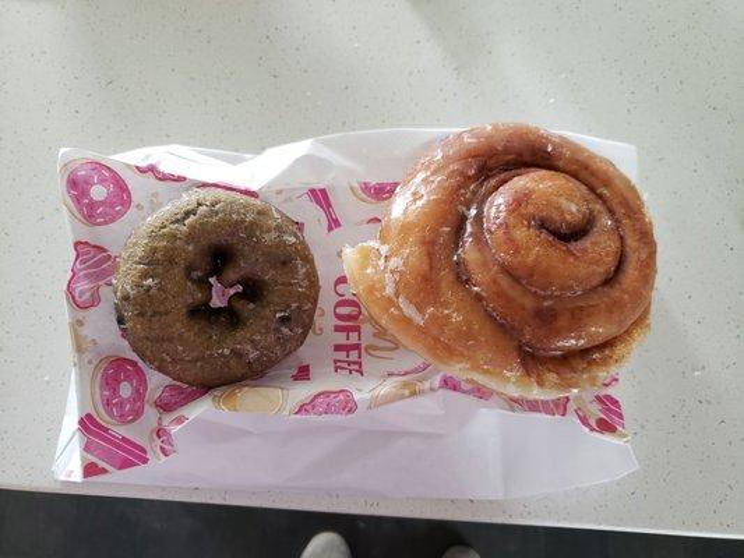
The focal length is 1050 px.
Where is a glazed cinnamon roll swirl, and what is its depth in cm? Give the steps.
Position in the image: (511, 261)
Endpoints: (346, 250), (651, 283)
Apparent size = sqrt((651 - 346)^2 + (283 - 250)^2) = 307 px
Physical size: about 12.7 cm
Depth = focal length * physical size / apparent size = 1050 * 12.7 / 307 = 43.4 cm
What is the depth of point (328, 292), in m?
0.512
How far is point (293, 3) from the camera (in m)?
0.585
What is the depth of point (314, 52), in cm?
58.0
